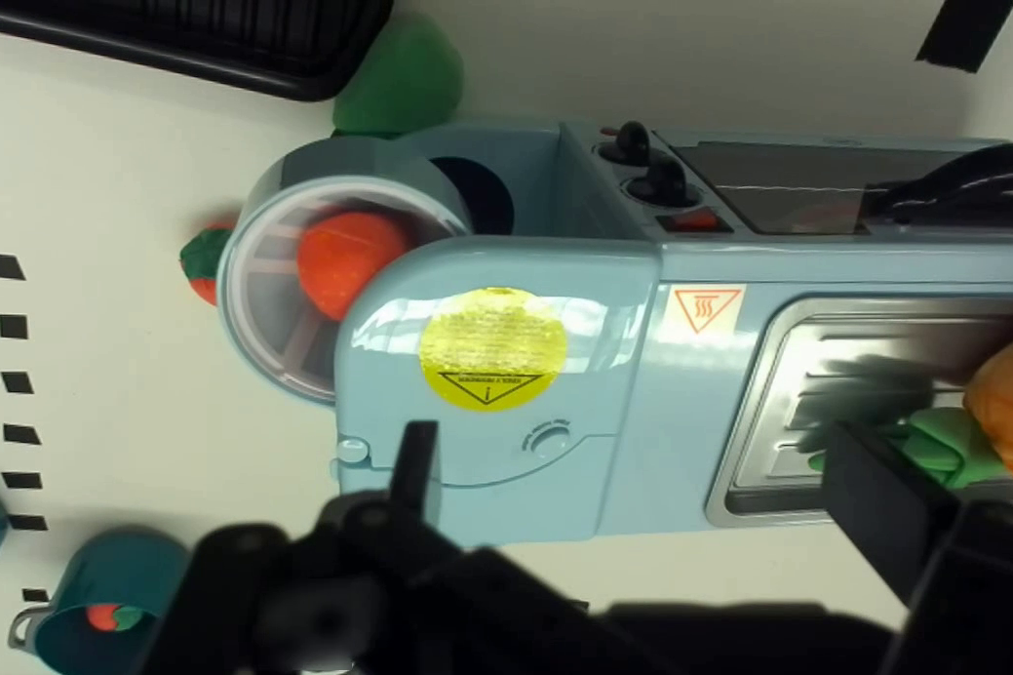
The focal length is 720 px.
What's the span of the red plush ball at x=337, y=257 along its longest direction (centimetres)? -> 4.8
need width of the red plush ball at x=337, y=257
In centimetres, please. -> 3.3
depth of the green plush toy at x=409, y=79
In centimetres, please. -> 39.2
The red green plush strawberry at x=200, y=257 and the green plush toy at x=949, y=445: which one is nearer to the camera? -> green plush toy
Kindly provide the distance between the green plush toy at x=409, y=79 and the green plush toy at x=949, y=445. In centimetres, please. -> 33.6
